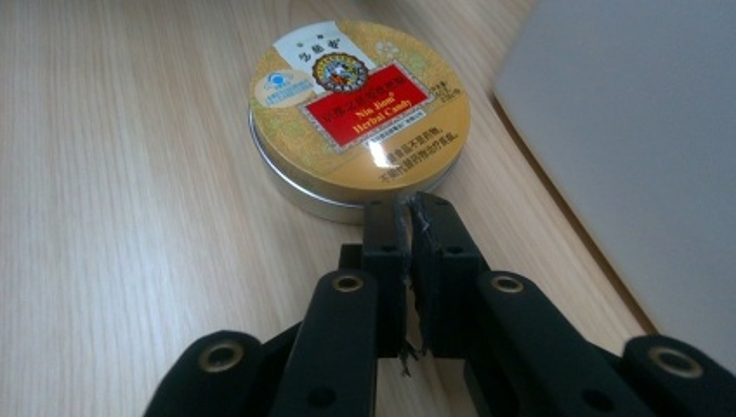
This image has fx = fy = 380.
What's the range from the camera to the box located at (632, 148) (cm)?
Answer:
10.6 cm
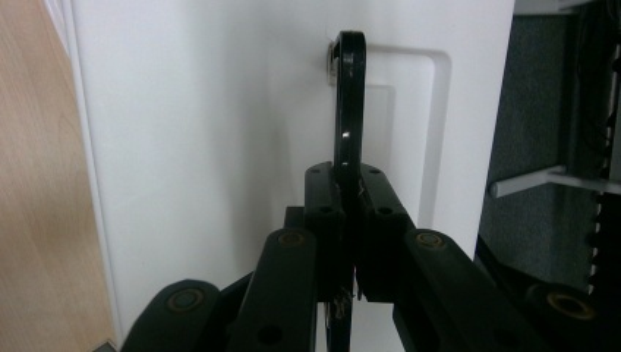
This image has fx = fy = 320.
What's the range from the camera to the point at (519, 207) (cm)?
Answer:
145.0 cm
